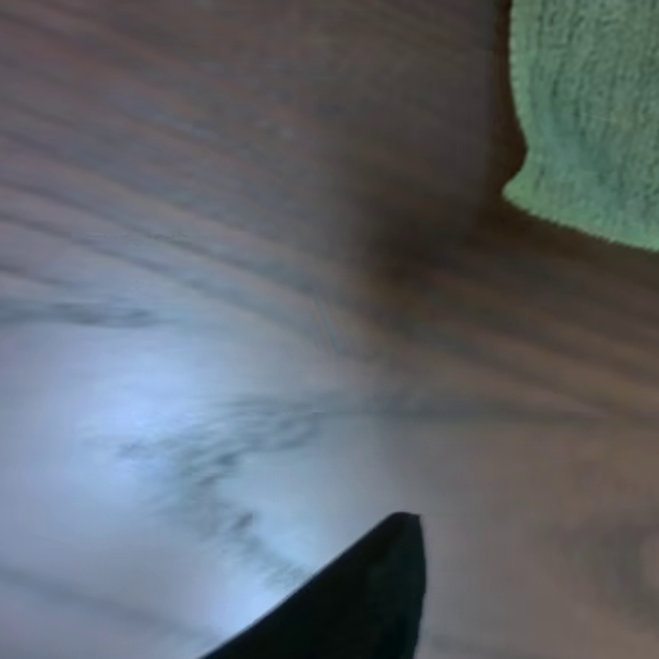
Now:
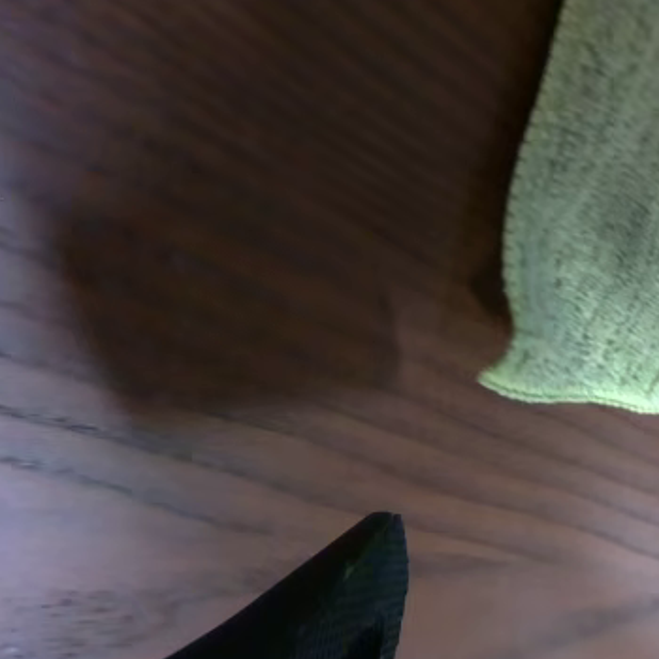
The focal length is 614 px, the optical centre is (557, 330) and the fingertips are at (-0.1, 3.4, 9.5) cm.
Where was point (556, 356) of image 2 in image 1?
[576, 178]
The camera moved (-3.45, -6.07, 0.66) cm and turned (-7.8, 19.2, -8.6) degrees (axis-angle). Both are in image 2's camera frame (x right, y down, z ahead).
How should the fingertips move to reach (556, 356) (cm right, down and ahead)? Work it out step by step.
Match in image 1: (576, 178)
Lens distortion: small
With the camera's turn undone = (576, 178) rotated by (7.8, -19.2, 8.6) degrees = (393, 65)
Parallax in y = 65 - 356 = -291 px
Pixels from centre = 65 - 330 = -265 px
Depth = (focal length × move down - pixels from centre × move ahead) / parallax = (614 × (-6.07) - (-265) × 0.66) / (-291) = (-3726.98 - (-174.9)) / (-291) = -3552.08 / (-291) = 12.2 cm
Right of the camera = (x - centre x) × depth / focal length = (556 - 557) × 12.2 / 614 = 0.0 cm
Down from the camera = (y - centre y) × depth / focal length = (356 - 330) × 12.2 / 614 = 0.5 cm
From the fingertips = (right, down, depth) - fingertips = (0.0, 0.5, 12.2) - (-0.1, 3.4, 9.5) = (0.1, -2.9, 2.7) cm
Is that point where the fingertips would close? no
